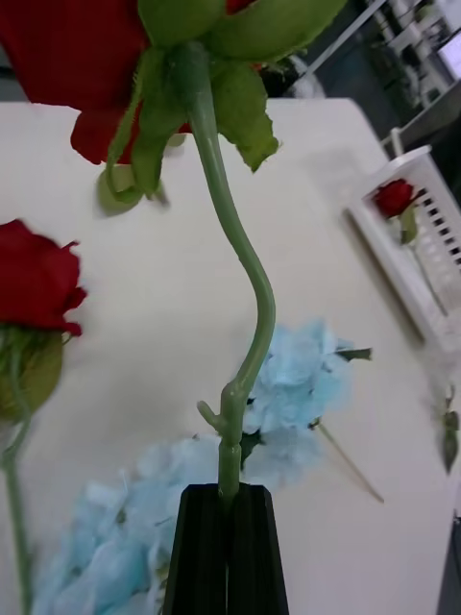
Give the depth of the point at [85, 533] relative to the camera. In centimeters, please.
19.4 centimeters
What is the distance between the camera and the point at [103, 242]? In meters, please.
0.339 meters
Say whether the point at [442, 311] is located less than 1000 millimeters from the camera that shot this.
yes
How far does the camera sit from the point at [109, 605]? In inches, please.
7.1 inches
